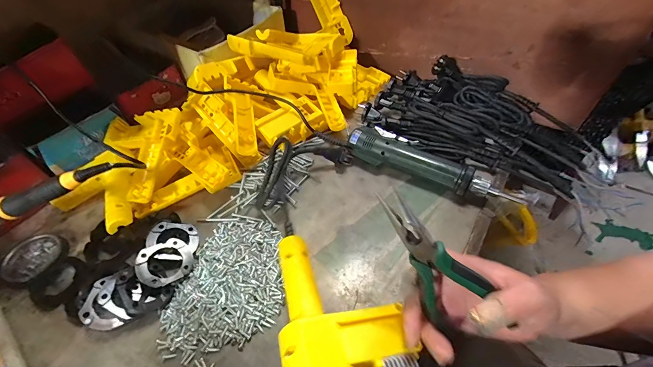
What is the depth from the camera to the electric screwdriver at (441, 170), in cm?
42.0
